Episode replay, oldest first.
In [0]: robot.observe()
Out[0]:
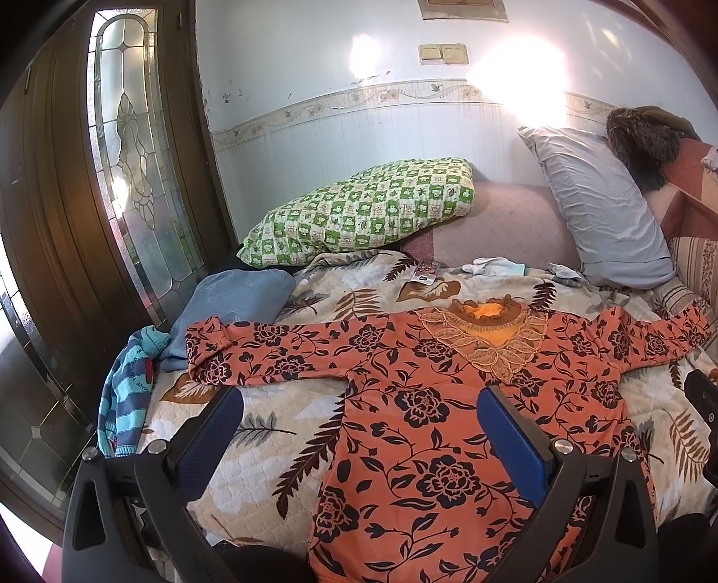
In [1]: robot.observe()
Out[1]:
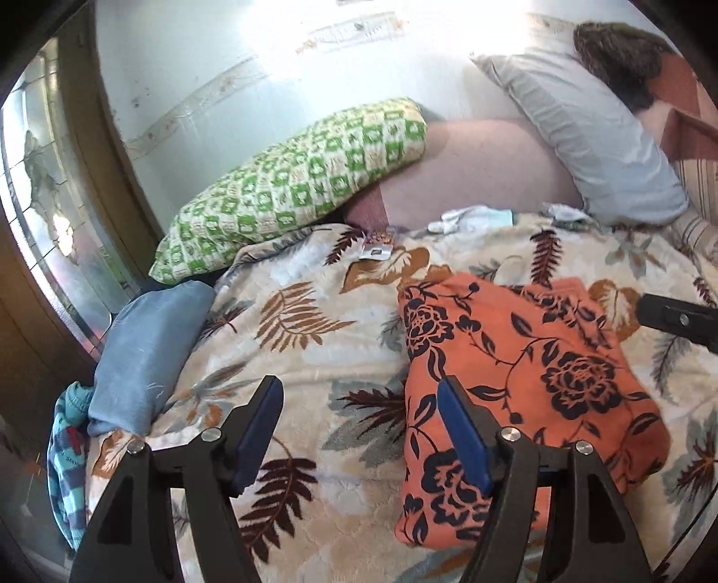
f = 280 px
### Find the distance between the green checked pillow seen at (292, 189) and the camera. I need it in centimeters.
47.1 cm

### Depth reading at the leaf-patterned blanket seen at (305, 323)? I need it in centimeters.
40.1 cm

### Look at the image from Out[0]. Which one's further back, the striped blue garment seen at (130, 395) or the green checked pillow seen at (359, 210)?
The green checked pillow

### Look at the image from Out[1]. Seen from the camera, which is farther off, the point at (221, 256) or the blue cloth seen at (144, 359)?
The point at (221, 256)

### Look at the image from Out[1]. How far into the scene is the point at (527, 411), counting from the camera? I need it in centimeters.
17.5 cm

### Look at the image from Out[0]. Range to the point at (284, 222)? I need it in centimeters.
70.9 cm

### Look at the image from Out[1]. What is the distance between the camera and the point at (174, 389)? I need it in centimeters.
35.1 cm

